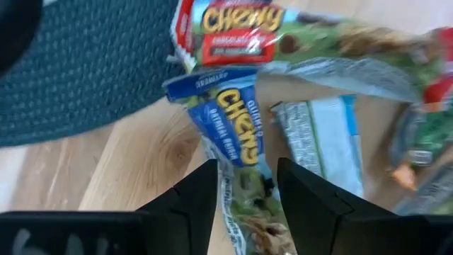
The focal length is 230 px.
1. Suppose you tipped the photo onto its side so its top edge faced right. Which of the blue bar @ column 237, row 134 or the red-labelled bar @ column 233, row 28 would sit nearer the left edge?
The blue bar
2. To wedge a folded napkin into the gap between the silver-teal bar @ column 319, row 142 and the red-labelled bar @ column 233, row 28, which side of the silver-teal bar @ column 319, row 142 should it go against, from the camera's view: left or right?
Left
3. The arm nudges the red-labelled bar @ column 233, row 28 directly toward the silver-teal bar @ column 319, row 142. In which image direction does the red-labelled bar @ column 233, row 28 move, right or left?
Right
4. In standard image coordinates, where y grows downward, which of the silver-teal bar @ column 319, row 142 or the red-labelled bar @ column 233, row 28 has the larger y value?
The silver-teal bar
